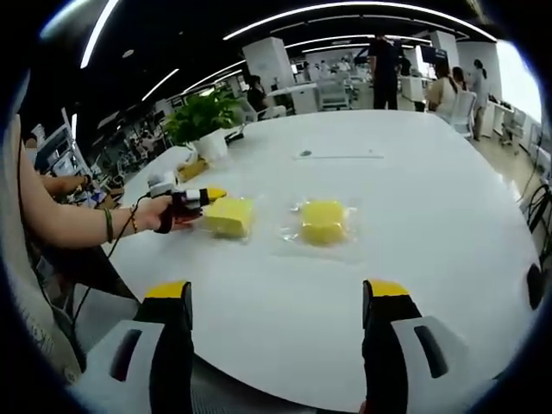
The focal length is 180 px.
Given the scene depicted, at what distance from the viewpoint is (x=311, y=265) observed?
278 mm

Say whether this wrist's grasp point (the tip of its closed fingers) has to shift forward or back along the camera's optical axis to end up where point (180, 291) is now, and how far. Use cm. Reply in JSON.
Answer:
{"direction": "back", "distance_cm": 4.3}

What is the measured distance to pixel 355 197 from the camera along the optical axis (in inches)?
14.45

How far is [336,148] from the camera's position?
56.2cm

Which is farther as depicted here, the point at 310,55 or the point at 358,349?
the point at 310,55

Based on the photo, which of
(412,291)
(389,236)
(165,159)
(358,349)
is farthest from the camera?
(165,159)

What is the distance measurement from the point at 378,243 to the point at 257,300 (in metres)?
0.217

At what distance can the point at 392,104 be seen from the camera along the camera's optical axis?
1.981m

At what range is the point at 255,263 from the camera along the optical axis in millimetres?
310

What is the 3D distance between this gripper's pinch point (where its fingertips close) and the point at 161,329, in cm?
9.7

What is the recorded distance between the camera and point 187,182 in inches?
27.72

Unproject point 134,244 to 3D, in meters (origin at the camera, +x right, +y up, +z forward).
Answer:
(-0.489, -0.139, 0.468)

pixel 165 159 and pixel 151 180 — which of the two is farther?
pixel 165 159

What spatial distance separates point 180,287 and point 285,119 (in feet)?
3.653

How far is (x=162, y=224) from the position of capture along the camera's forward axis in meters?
0.350

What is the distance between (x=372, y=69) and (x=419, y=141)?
227.0cm

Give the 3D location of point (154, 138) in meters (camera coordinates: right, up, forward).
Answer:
(-3.846, 2.055, 4.499)

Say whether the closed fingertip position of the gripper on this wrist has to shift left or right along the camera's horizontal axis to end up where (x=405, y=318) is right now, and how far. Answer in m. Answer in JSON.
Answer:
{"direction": "right", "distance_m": 0.048}

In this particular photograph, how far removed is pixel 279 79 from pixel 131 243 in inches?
200.17

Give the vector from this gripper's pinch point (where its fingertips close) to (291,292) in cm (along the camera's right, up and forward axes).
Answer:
(0.9, -7.9, 12.2)

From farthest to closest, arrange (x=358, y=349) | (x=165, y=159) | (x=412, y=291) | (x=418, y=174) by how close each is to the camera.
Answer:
(x=165, y=159) > (x=418, y=174) > (x=412, y=291) > (x=358, y=349)

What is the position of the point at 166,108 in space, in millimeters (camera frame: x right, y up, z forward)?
(-3518, 3025, 4377)

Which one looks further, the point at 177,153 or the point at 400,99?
the point at 400,99

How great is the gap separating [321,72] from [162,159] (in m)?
5.249

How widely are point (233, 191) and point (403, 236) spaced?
0.448m

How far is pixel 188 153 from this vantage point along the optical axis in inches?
44.59

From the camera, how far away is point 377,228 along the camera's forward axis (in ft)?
0.953
